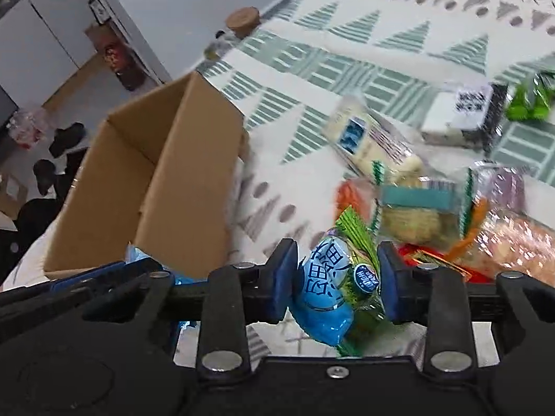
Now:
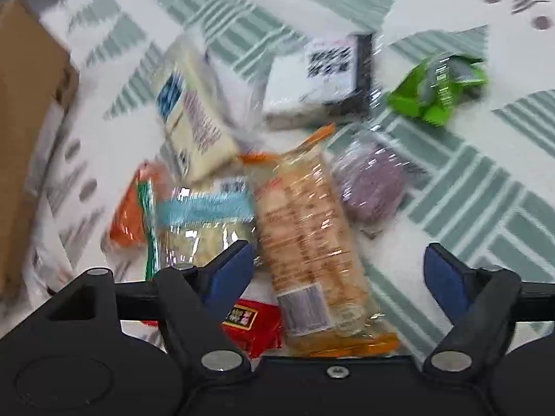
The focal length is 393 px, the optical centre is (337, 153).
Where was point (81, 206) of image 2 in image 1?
[282, 225]
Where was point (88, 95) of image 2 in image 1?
[259, 150]
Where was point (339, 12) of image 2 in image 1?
[453, 62]
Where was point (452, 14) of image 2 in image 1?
[529, 49]
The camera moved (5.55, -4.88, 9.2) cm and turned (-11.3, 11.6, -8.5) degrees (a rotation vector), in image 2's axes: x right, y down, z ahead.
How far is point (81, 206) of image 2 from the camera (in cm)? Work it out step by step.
Same point in image 1: (282, 225)
Lens distortion: too large to triangulate
Estimated depth ≈ 21.7 cm
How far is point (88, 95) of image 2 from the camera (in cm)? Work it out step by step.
Same point in image 1: (259, 150)
Lens distortion: too large to triangulate
Estimated depth ≈ 27.7 cm
